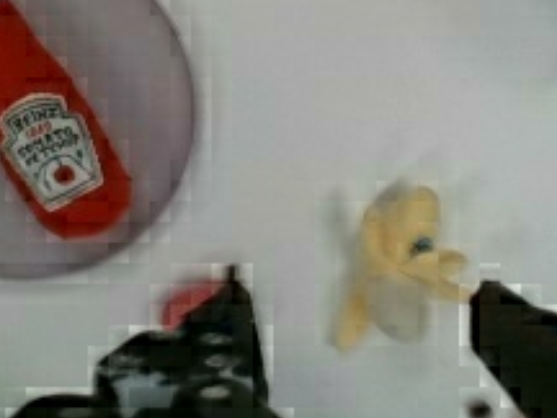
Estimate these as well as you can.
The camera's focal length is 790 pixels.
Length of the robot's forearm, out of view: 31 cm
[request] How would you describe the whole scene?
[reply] The view looks down on a white surface, with a red ketchup bottle lying on a round greyish-lilac plate at the upper left. A small yellowish-orange figure with a pale grey part lies to the right, and a blurry reddish object is partly hidden at the lower left. Dark gripper parts reach in from the bottom and the right edge.
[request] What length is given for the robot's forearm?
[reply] 31 cm
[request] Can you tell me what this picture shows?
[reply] A robot's gripper is over a white surface that holds a yellowish-orange toy-like figure and a plate with a red Heinz ketchup bottle on it.
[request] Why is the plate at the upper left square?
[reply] It isn't square; the plate is round.
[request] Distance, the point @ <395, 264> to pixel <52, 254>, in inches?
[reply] 9.9 inches
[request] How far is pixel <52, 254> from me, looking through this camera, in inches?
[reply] 22.0 inches
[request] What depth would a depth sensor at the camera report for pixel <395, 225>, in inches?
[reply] 23.6 inches
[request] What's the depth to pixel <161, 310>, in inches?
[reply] 22.6 inches
